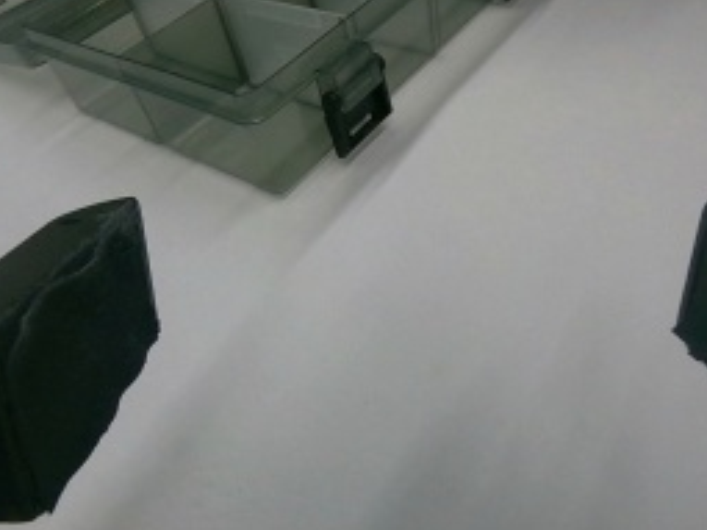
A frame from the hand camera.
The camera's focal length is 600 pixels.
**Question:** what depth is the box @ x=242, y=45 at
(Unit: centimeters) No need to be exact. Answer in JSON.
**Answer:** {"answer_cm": 24}

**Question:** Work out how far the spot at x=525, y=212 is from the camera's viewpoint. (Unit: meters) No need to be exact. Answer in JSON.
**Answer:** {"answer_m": 0.18}

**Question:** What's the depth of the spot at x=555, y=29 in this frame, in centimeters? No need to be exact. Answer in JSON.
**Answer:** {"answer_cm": 25}

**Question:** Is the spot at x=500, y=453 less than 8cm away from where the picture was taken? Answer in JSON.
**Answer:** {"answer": false}

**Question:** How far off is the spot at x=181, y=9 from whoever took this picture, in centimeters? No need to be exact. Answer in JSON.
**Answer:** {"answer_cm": 25}

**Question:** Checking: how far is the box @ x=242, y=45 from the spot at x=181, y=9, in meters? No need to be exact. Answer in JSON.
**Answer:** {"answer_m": 0.03}

